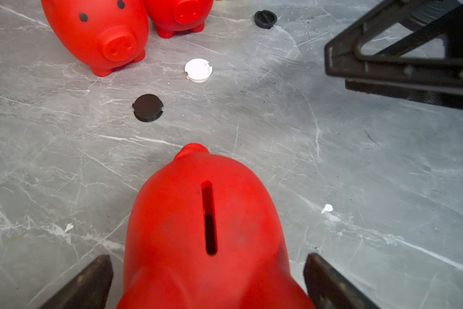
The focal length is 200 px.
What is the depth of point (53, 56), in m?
0.274
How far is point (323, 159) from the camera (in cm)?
22.4
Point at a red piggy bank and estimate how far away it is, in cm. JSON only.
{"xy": [95, 11], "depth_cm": 18.9}
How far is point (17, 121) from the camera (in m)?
0.229
